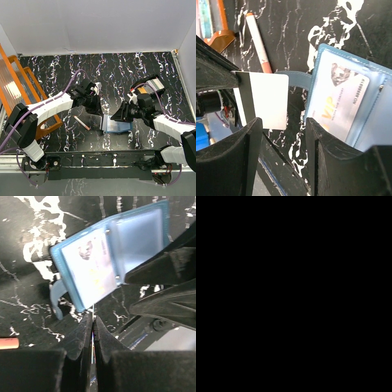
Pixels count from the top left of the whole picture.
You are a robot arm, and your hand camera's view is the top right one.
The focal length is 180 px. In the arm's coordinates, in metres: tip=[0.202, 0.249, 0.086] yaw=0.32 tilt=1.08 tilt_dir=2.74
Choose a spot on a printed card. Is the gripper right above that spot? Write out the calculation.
Printed card: pixel (337, 102)
Spot straight below the gripper: (331, 108)
Gap right in the picture ≈ 0.007 m
Gap up in the picture ≈ 0.007 m
Picture right, in the arm's axes = (cos(yaw), sin(yaw)) = (cos(0.32), sin(0.32)) = (0.949, 0.315)
Picture up, in the arm's axes = (-sin(yaw), cos(yaw)) = (-0.315, 0.949)
Move = gap right × picture right + gap up × picture up = 0.007 × (0.949, 0.315) + 0.007 × (-0.315, 0.949) = (0.004, 0.009) m
Goal = tip + move = (0.202, 0.249) + (0.004, 0.009) = (0.206, 0.258) m
Length of the move = √(0.004² + 0.009²) = 0.010 m
Lined up (within 0.02 m)? 0.010 < 0.02, so yes
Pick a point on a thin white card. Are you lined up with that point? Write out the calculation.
Thin white card: pixel (268, 100)
Spot straight below the gripper: (331, 108)
Gap right in the picture ≈ -0.035 m
Gap up in the picture ≈ 0.009 m
Picture right, in the arm's axes = (cos(yaw), sin(yaw)) = (cos(0.32), sin(0.32)) = (0.949, 0.315)
Picture up, in the arm's axes = (-sin(yaw), cos(yaw)) = (-0.315, 0.949)
Move = gap right × picture right + gap up × picture up = -0.035 × (0.949, 0.315) + 0.009 × (-0.315, 0.949) = (-0.036, -0.002) m
Goal = tip + move = (0.202, 0.249) + (-0.036, -0.002) = (0.166, 0.247) m
Length of the move = √((-0.036)² + (-0.002)²) = 0.036 m
Lined up (within 0.02 m)? 0.036 ≥ 0.02, so no
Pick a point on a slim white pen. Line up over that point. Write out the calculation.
Slim white pen: pixel (258, 41)
Spot straight below the gripper: (331, 108)
Gap right in the picture ≈ -0.158 m
Gap up in the picture ≈ 0.076 m
Picture right, in the arm's axes = (cos(yaw), sin(yaw)) = (cos(0.32), sin(0.32)) = (0.949, 0.315)
Picture up, in the arm's axes = (-sin(yaw), cos(yaw)) = (-0.315, 0.949)
Move = gap right × picture right + gap up × picture up = -0.158 × (0.949, 0.315) + 0.076 × (-0.315, 0.949) = (-0.174, 0.022) m
Goal = tip + move = (0.202, 0.249) + (-0.174, 0.022) = (0.028, 0.271) m
Length of the move = √((-0.174)² + 0.022²) = 0.175 m
Lined up before the move (within 0.02 m)? 0.175 ≥ 0.02, so no
